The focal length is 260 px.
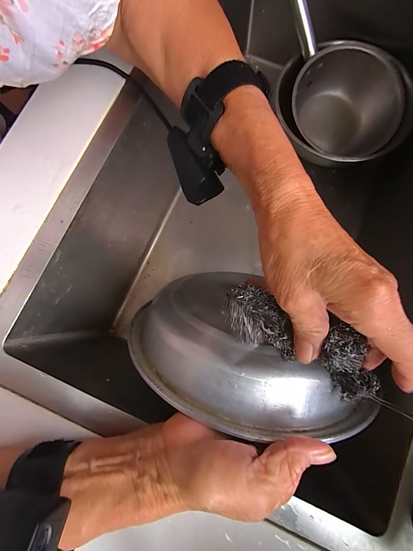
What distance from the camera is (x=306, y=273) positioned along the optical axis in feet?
0.479

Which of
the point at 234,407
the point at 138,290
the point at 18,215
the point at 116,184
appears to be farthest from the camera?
the point at 138,290

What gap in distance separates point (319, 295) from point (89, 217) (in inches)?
9.33

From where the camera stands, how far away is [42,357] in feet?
0.808

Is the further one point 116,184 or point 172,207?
point 172,207

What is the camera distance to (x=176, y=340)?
0.734ft

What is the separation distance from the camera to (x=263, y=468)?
16.1 cm

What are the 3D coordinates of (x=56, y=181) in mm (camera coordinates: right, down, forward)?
(-150, -94, 255)

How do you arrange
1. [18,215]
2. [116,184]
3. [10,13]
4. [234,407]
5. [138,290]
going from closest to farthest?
[10,13]
[234,407]
[18,215]
[116,184]
[138,290]

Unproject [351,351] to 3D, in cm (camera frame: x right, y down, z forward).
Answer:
(9.7, 5.1, 17.1)

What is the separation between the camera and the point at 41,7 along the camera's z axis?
14.6 cm

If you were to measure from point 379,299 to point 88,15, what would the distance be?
9.66 inches

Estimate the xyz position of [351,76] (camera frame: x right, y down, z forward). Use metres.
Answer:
(0.251, -0.344, 0.441)

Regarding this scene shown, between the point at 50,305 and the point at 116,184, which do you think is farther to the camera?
the point at 116,184

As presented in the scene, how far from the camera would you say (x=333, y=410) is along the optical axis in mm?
206

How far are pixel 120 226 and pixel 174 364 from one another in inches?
8.24

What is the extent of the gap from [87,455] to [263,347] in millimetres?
151

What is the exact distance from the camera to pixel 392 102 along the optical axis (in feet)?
1.430

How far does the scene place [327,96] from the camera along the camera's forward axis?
47.8 cm

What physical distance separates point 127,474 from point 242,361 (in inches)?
4.20

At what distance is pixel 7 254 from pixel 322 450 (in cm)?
30.2

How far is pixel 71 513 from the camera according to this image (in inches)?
6.29

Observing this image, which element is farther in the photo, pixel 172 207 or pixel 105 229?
pixel 172 207
